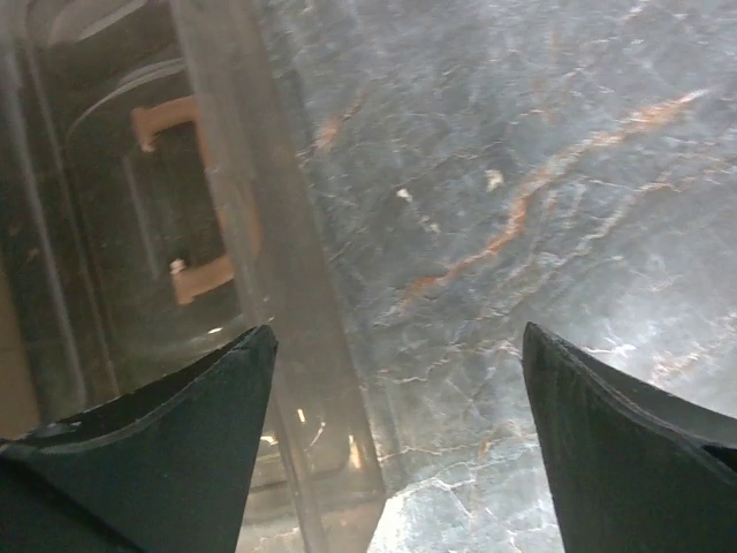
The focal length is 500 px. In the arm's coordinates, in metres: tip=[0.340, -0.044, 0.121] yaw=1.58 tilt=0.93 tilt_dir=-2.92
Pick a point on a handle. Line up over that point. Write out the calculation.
Handle: at (195, 281)
Spot straight below the gripper: (458, 315)
Gap right in the picture ≈ -0.159 m
Gap up in the picture ≈ 0.017 m
Picture right, in the arm's axes = (cos(yaw), sin(yaw)) = (cos(1.58), sin(1.58)) = (-0.009, 1.000)
Picture up, in the arm's axes = (-sin(yaw), cos(yaw)) = (-1.000, -0.009)
Move = gap right × picture right + gap up × picture up = -0.159 × (-0.009, 1.000) + 0.017 × (-1.000, -0.009) = (-0.016, -0.159) m
Goal = tip + move = (0.340, -0.044) + (-0.016, -0.159) = (0.324, -0.203) m
Length of the move = √((-0.016)² + (-0.159)²) = 0.160 m
Lined up before the move (within 0.02 m)? 0.160 ≥ 0.02, so no
